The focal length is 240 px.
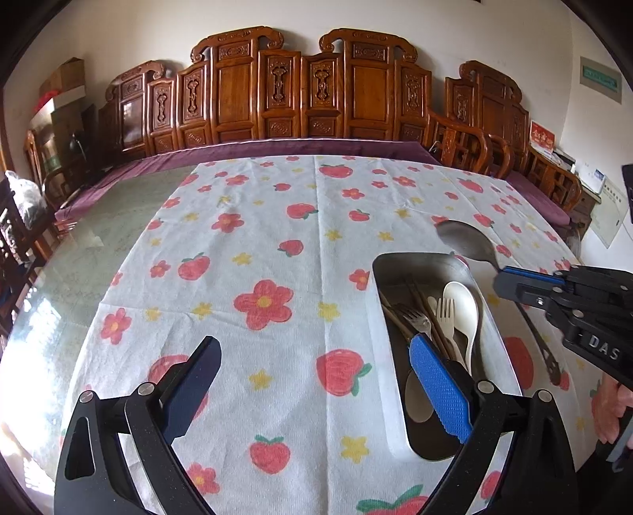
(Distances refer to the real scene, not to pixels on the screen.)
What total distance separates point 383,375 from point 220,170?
22.82 inches

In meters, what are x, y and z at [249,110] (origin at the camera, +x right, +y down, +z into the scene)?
(-0.345, -0.820, 1.031)

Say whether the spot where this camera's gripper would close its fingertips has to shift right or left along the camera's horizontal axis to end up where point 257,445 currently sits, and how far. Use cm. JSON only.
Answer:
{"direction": "left", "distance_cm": 5.0}

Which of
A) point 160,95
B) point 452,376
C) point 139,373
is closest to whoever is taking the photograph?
point 452,376

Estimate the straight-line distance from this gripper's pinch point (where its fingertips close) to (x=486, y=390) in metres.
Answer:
0.091

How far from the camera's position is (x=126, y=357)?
0.208 meters

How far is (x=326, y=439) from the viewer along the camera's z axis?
6.78 inches

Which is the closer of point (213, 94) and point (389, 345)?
point (389, 345)

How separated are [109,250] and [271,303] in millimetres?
357

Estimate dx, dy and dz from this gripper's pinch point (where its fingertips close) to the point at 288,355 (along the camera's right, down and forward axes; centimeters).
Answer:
(-2.7, 5.1, 9.9)

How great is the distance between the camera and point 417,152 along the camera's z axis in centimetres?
99.5

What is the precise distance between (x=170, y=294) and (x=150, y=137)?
4.531ft

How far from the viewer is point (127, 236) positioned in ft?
1.204

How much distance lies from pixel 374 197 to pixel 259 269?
0.273 meters

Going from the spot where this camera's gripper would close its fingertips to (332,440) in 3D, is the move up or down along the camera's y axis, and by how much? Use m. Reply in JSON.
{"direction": "down", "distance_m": 0.112}

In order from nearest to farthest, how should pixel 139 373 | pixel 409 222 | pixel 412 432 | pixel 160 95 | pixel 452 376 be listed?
pixel 452 376
pixel 412 432
pixel 139 373
pixel 409 222
pixel 160 95

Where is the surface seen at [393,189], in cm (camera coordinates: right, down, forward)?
(16.3, -17.0, 48.0)

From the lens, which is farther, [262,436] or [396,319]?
[396,319]

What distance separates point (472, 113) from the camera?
980 mm

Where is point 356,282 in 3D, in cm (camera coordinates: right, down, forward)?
(5.0, 1.6, 29.8)

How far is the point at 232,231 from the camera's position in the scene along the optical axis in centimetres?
36.8

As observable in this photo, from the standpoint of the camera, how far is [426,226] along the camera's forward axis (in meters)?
0.389

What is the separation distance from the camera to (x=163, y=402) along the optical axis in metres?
0.062

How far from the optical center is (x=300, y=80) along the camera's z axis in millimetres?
952

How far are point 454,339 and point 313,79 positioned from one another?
127.4cm

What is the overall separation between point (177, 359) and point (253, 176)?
1.408 ft

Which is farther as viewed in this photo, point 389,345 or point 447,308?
point 447,308
